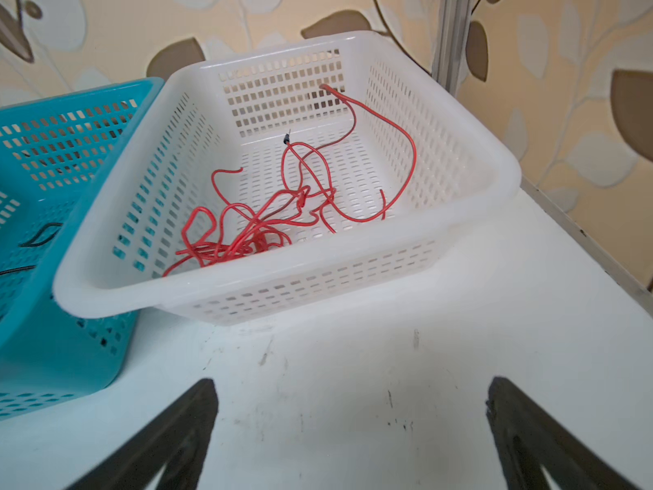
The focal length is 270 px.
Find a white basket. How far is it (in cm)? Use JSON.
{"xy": [224, 111], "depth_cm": 38.7}
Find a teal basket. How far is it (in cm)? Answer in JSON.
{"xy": [31, 356], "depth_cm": 14.4}
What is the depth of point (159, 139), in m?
0.254
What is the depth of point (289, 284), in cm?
18.3
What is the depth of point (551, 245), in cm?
25.7
